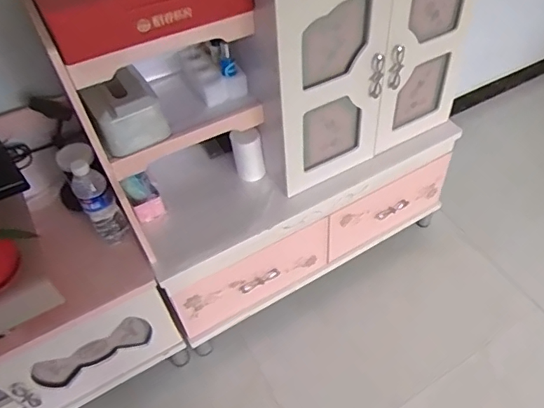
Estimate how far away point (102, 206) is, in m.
0.957
